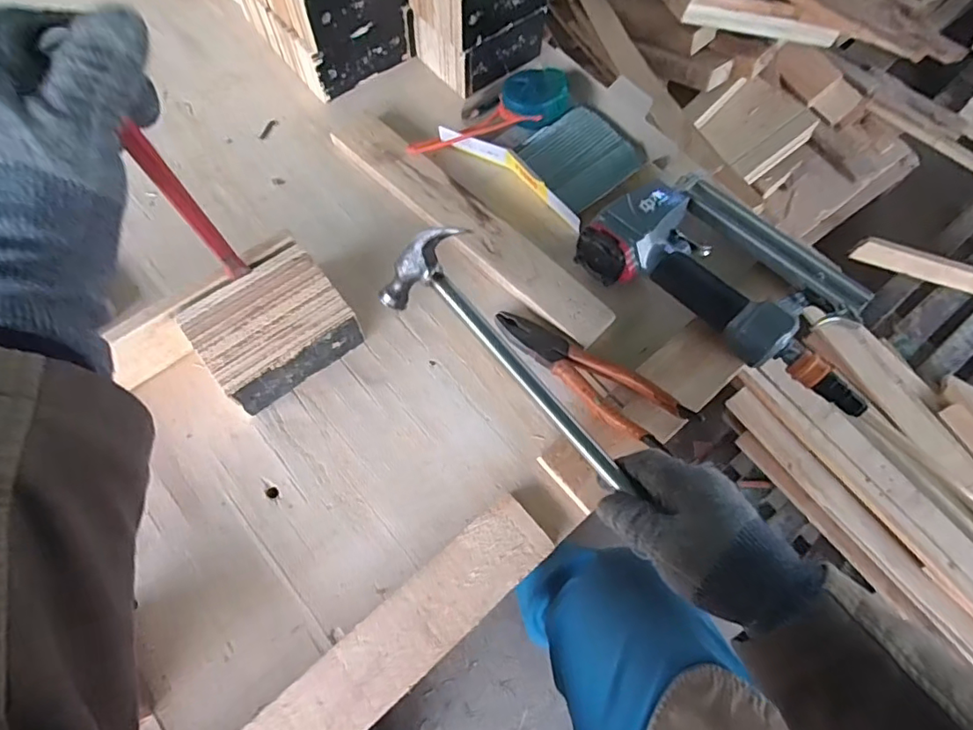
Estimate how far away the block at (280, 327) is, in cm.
46.5
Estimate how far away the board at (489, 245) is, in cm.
54.1
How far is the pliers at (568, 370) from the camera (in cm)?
47.1
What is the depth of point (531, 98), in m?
0.58
